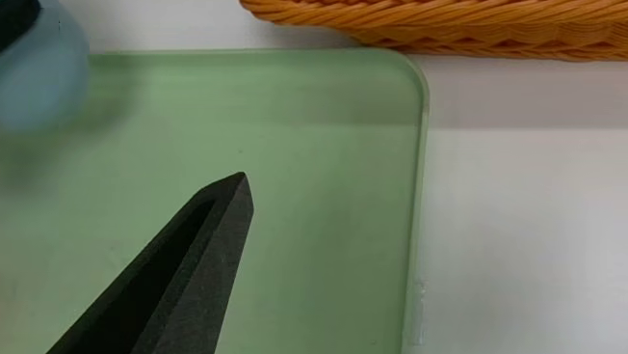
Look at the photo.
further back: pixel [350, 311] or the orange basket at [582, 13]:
pixel [350, 311]
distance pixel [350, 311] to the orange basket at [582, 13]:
17.4 centimeters
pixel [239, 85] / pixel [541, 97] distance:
17.5 centimeters
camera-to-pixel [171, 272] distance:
9.5 centimeters
